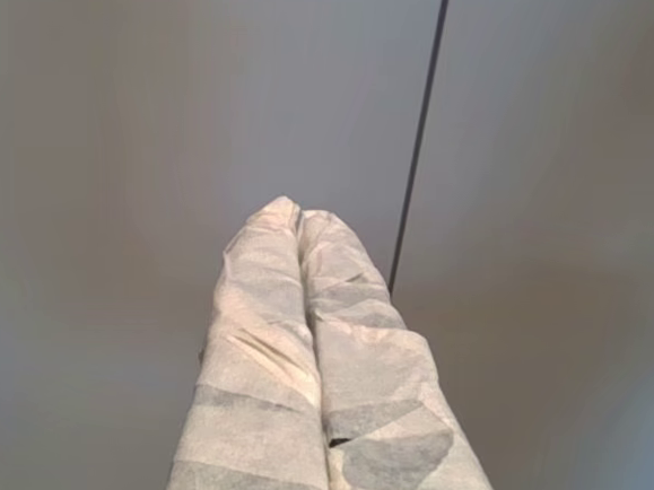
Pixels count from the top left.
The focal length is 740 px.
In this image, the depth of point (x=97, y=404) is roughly 72.2 centimeters.
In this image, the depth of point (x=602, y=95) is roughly 48.9 centimeters.
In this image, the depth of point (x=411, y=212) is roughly 55.9 centimeters.
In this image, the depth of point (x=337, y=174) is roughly 53.5 centimeters.
